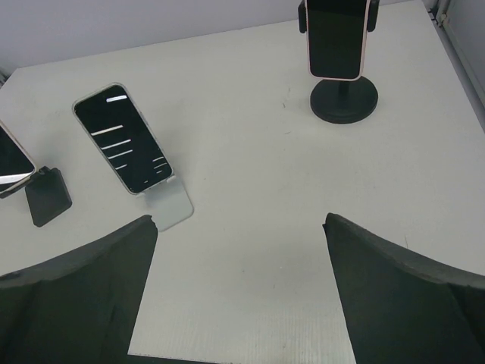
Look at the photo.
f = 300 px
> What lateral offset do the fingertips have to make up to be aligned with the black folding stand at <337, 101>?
Right 16.1 cm.
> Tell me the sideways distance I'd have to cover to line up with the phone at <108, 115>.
Left 17.6 cm.
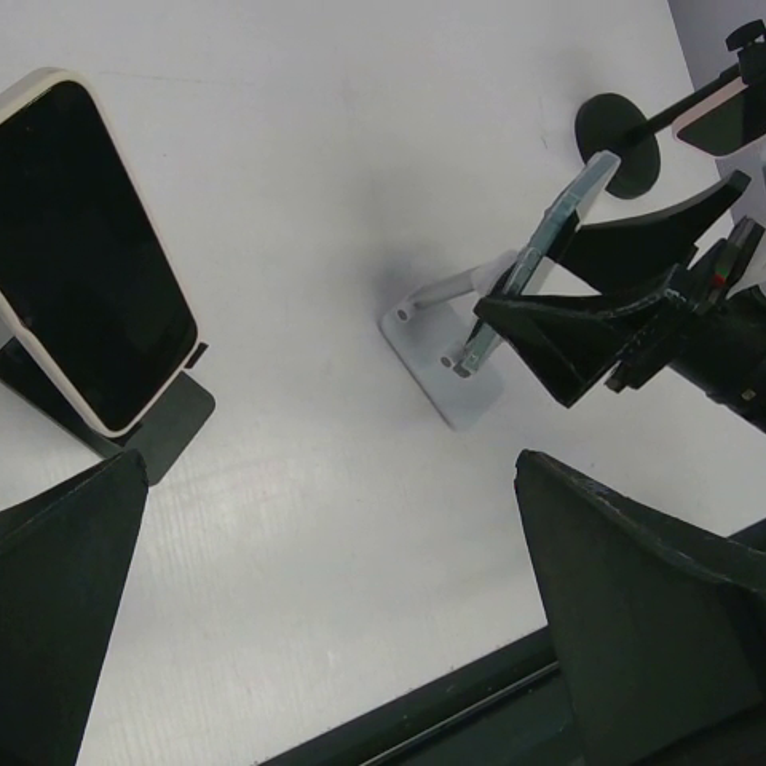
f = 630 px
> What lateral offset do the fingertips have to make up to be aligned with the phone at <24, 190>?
Left 10.4 cm.
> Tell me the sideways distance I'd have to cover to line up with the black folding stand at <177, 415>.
Left 9.4 cm.
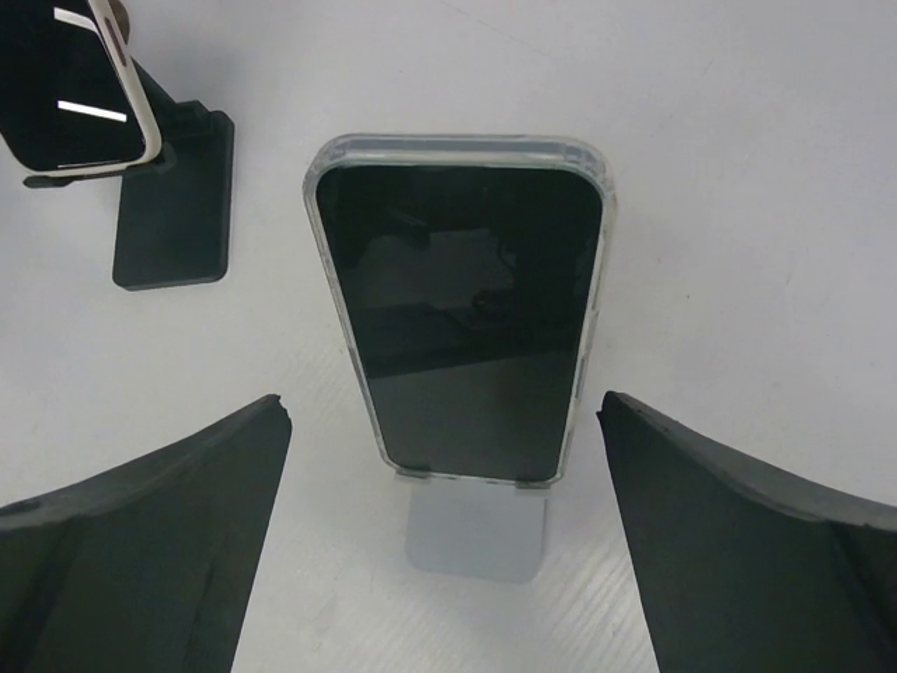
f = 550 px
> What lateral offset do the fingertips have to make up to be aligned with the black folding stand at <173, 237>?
Left 16.5 cm.
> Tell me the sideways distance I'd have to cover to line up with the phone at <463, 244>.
Right 0.5 cm.
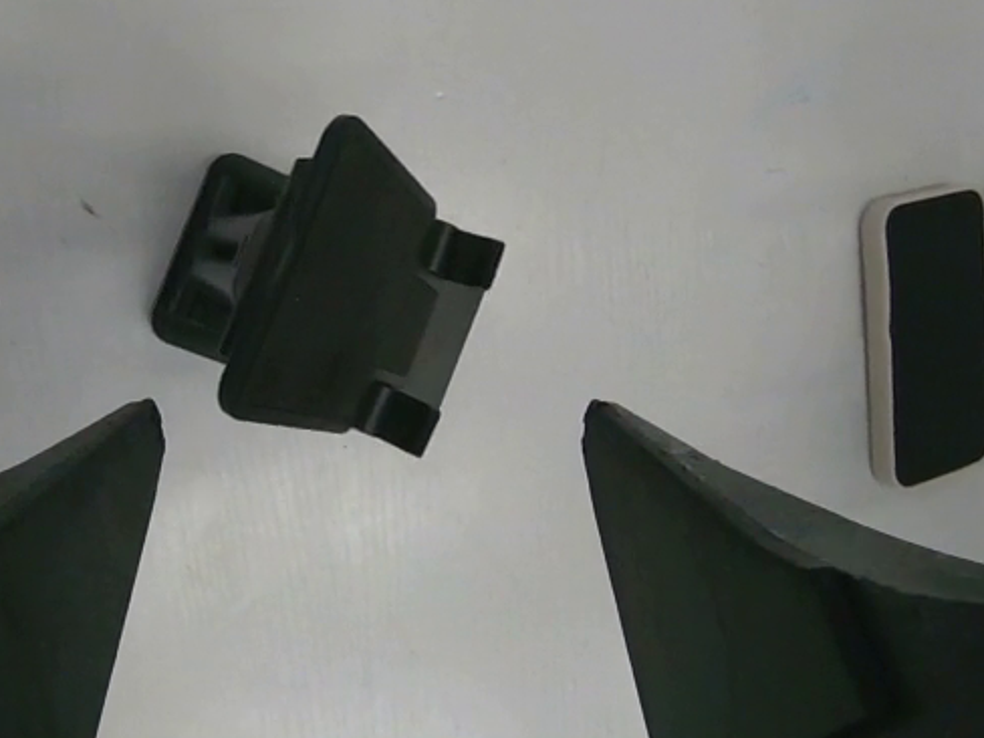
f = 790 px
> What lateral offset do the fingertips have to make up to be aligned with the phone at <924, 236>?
Right 26.8 cm.
